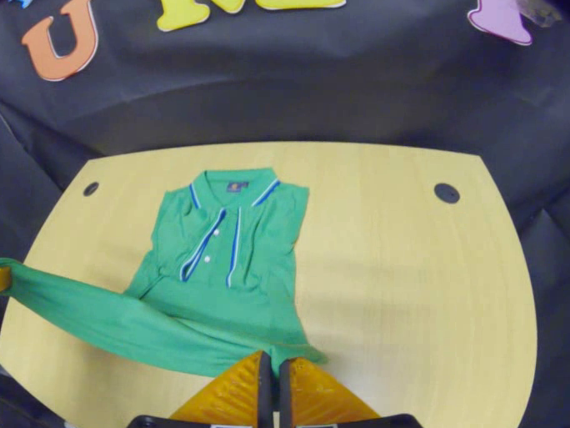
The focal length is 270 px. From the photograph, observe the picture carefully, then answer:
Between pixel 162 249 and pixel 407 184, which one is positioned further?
pixel 407 184

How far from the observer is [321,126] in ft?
1.839

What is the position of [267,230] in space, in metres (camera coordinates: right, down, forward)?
(-0.029, 0.030, 0.434)

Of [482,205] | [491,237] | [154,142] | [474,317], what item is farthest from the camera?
[154,142]

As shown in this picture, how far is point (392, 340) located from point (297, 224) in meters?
0.251

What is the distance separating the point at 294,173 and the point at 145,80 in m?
0.414

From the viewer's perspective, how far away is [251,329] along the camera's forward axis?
32.3 centimetres

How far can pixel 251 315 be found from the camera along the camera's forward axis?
0.337 meters

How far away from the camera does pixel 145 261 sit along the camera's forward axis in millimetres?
410

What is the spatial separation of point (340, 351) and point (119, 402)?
338mm

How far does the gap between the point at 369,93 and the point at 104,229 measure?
63.0 cm

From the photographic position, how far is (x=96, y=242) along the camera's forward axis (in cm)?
45.5

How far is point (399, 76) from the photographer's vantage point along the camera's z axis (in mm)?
420

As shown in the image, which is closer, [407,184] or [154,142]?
[407,184]

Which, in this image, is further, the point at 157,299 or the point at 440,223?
the point at 440,223

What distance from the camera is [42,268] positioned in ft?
1.384

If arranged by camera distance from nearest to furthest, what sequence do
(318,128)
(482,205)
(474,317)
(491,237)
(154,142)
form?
(474,317) < (491,237) < (482,205) < (318,128) < (154,142)

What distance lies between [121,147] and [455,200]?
835 millimetres

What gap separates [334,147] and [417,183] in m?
0.206

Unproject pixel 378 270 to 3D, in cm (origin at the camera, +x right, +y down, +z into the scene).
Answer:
(13.9, 9.2, 37.0)

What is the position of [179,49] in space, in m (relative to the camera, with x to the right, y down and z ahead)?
(-0.201, -0.381, 0.411)

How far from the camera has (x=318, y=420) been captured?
0.220 ft

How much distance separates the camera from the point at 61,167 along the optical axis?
2.316 feet
